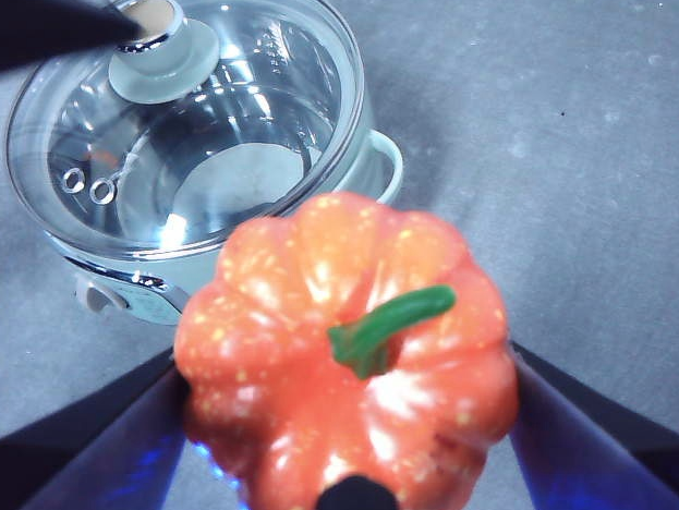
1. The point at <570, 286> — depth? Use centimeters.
~37.6cm.
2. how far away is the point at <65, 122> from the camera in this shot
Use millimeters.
~372mm.
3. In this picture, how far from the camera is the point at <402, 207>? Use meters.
~0.428m.
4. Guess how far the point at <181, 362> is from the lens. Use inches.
~3.7in.
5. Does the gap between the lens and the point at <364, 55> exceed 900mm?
No.
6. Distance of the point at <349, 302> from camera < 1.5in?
No.
